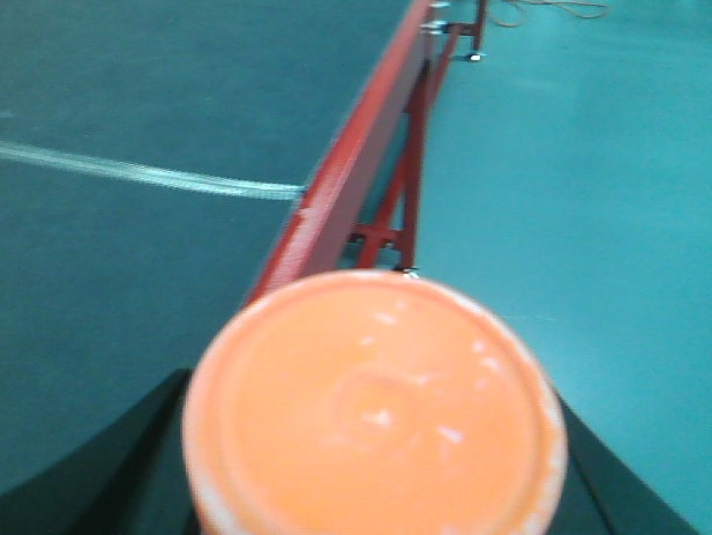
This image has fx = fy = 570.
Less than 100 cm from the camera: is that where pixel 515,229 is? (yes/no) No.
Checking: how far is pixel 239,266 from pixel 312,224? Measure in cm. Approx. 9.7 cm.
Pixel 199,398 to pixel 130,513, how far? Measure in cm. Approx. 2.1 cm.
Quick check: how far is pixel 515,229 from pixel 114,103? Measure in cm. Approx. 148.1 cm.
I want to know how far pixel 239,266 is from the camera. Measure in cm. Approx. 54.9 cm.
Tell me if pixel 312,224 is beyond 100 cm from the camera. (yes/no) No.
Is pixel 561,79 less than 700 cm out from the lens? (yes/no) Yes.
Estimate the camera's range to pixel 114,103. Measure in cm. Approx. 75.5 cm.
